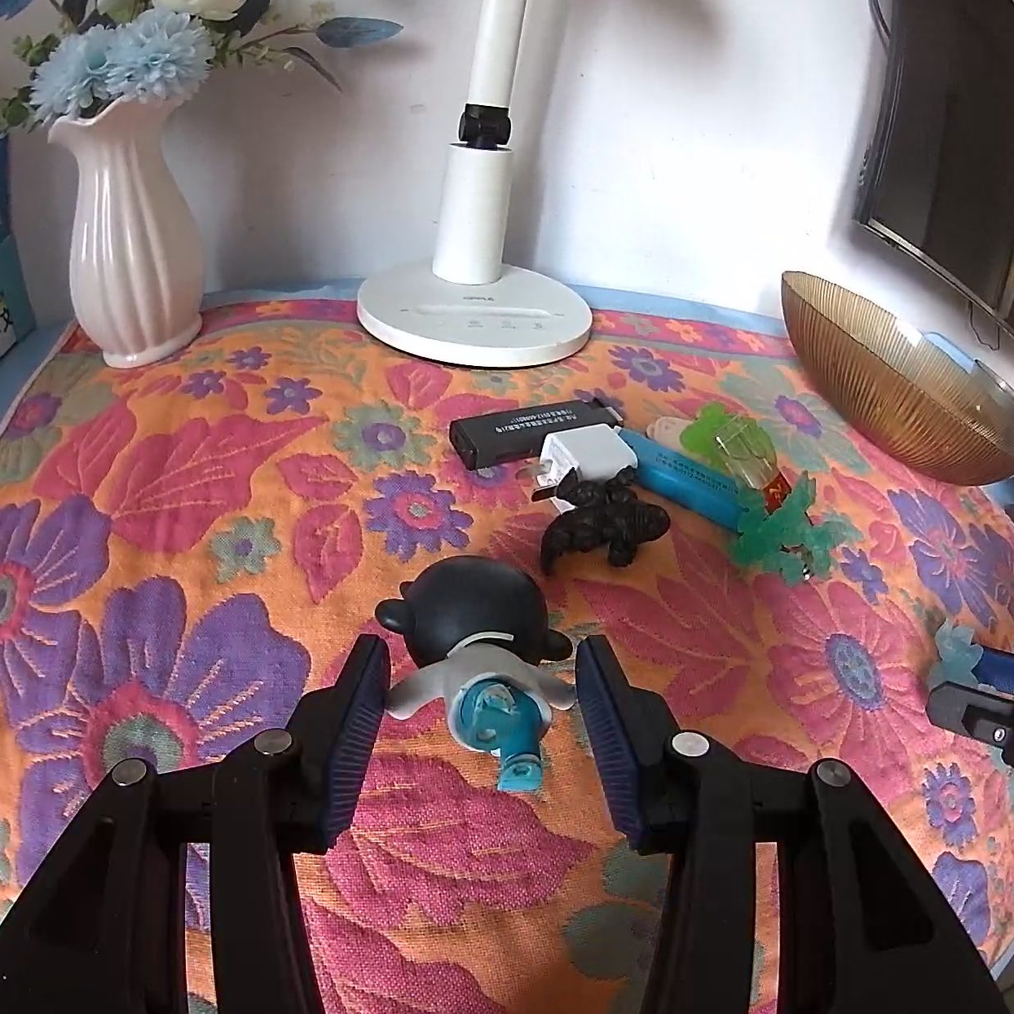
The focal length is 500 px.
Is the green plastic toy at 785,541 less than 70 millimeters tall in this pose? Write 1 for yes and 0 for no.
1
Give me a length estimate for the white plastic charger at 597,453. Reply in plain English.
Along its longest axis, the white plastic charger at 597,453 measures 37 millimeters.
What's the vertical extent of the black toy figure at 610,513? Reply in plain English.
In this pose, the height of the black toy figure at 610,513 is 19 millimeters.
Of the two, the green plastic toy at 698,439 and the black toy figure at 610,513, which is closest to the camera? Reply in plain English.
Of the green plastic toy at 698,439 and the black toy figure at 610,513, the lower depth value goes to the black toy figure.
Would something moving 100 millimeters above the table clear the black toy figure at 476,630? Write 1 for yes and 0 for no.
1
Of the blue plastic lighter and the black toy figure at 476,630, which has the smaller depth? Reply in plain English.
In this photo, of the blue plastic lighter and the black toy figure at 476,630, the one closer to the camera is the black toy figure.
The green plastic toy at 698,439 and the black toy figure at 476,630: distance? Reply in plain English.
The actual distance between the green plastic toy at 698,439 and the black toy figure at 476,630 is close to 161 millimeters.
